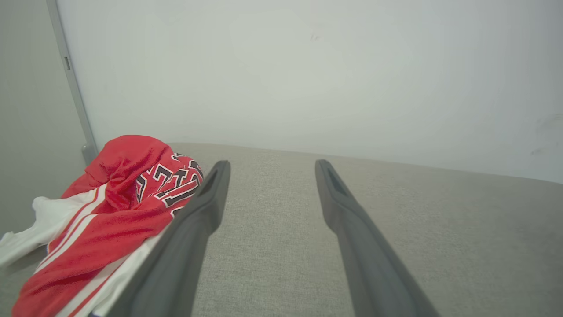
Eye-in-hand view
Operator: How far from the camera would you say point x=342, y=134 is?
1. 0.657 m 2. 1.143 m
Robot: 1. 0.657 m
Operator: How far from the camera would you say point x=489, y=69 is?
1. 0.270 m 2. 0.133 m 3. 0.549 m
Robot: 3. 0.549 m
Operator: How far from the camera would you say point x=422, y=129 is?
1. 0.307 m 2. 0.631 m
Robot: 2. 0.631 m
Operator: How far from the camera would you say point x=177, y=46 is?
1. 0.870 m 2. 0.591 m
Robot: 2. 0.591 m
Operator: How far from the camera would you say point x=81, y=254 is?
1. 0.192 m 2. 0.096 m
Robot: 1. 0.192 m
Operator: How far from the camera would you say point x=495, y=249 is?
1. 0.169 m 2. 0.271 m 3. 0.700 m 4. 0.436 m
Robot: 2. 0.271 m
